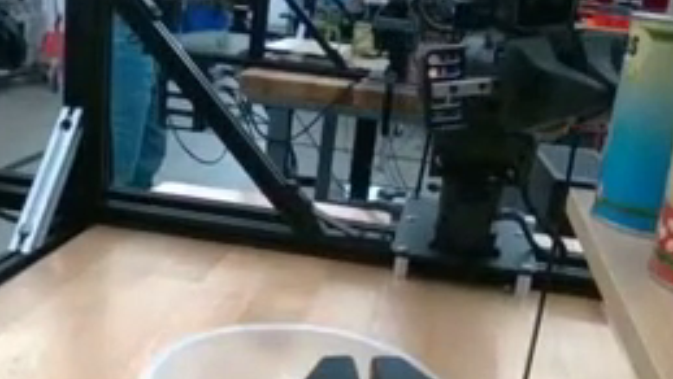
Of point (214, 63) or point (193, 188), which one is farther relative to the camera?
point (214, 63)

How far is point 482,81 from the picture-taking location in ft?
1.929

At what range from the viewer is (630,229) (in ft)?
1.319

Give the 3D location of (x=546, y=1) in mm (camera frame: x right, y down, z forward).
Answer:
(146, -130, 602)

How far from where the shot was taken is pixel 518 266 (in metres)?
0.749

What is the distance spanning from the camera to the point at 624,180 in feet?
1.322

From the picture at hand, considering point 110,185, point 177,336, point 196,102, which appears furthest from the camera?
point 110,185

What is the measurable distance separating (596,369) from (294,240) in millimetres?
302

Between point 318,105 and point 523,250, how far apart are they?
4.194 ft

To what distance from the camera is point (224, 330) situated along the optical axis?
0.478m

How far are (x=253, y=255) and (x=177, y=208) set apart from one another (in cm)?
10.5

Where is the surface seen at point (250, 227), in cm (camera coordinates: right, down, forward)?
(-8.2, 3.6, 78.5)

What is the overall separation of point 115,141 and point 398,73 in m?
1.363

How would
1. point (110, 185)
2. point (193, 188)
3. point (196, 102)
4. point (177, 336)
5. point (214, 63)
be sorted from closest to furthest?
point (177, 336) < point (196, 102) < point (110, 185) < point (193, 188) < point (214, 63)

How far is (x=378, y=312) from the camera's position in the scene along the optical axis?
655mm

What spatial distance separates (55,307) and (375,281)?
0.272m

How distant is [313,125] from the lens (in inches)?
91.56

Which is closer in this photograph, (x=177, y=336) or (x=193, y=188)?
(x=177, y=336)

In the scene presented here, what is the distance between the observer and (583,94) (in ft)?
1.747

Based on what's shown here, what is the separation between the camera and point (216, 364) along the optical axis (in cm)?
47.1

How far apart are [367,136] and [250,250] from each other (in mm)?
1413

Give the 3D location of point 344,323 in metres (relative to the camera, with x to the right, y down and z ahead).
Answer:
(0.005, 0.102, 0.630)

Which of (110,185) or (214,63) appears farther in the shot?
(214,63)
